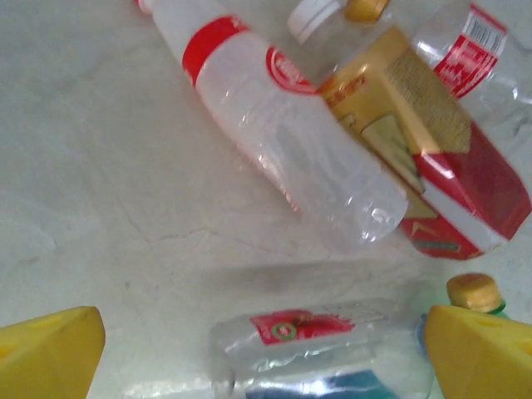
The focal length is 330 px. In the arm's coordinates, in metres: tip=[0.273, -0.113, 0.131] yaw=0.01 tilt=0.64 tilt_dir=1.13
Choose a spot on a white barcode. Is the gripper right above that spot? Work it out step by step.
White barcode: pixel (479, 29)
Where the gripper would land: (205, 277)
Error right in the picture ~ 0.152 m
Error up in the picture ~ 0.148 m
Picture right, in the arm's axes = (cos(yaw), sin(yaw)) = (cos(0.01), sin(0.01)) = (1.000, 0.010)
Picture up, in the arm's axes = (-sin(yaw), cos(yaw)) = (-0.010, 1.000)
Move = error right * picture right + error up * picture up = 0.152 * (1.000, 0.010) + 0.148 * (-0.010, 1.000) = (0.151, 0.150) m
New position = tip + move = (0.273, -0.113) + (0.151, 0.150) = (0.424, 0.037) m
Distance to move = sqrt(0.151**2 + 0.150**2) = 0.213 m
Lined up (within 0.02 m)? 0.213 >= 0.02, so no
